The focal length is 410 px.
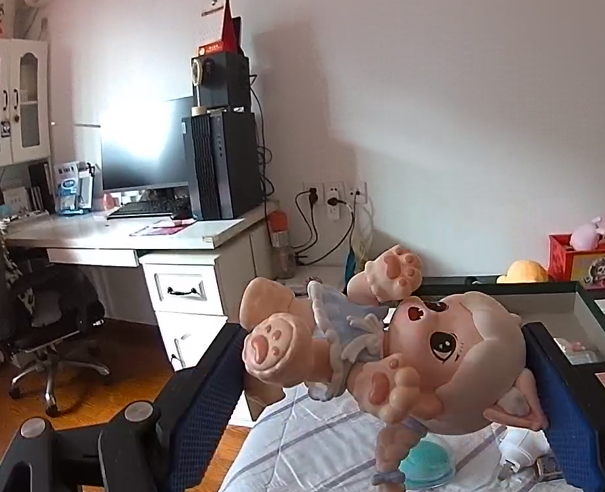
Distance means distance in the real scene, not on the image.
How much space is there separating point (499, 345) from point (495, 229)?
1.52m

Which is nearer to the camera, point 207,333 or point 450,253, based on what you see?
point 207,333

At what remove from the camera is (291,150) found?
62.46 inches

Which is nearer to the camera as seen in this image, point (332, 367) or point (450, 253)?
point (332, 367)

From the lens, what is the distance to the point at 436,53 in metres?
1.33

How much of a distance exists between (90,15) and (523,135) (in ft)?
7.29

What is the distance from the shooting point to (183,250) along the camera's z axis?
4.062 ft

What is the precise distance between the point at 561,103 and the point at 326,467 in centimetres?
149.3

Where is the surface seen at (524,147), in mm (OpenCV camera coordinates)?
(816, -365, 1319)

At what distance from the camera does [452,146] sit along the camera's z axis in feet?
4.60

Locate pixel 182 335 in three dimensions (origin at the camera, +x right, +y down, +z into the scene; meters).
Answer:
(-0.416, 0.304, 1.326)

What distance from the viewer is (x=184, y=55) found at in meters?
1.63

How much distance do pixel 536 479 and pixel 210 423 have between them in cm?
33.4

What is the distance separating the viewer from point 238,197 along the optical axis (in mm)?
1407

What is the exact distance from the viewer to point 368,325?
88 millimetres

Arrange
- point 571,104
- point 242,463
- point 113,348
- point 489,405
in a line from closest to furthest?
1. point 489,405
2. point 242,463
3. point 571,104
4. point 113,348

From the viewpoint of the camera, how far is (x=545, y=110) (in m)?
1.26

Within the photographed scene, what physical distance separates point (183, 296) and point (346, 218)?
691 mm

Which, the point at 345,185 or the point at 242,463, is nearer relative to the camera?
the point at 242,463

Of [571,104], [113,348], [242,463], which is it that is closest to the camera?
[242,463]

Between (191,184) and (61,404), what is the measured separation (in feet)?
3.92

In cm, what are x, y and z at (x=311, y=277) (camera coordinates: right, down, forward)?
(3.0, 11.3, 148.7)

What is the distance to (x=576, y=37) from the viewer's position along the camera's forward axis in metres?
1.14
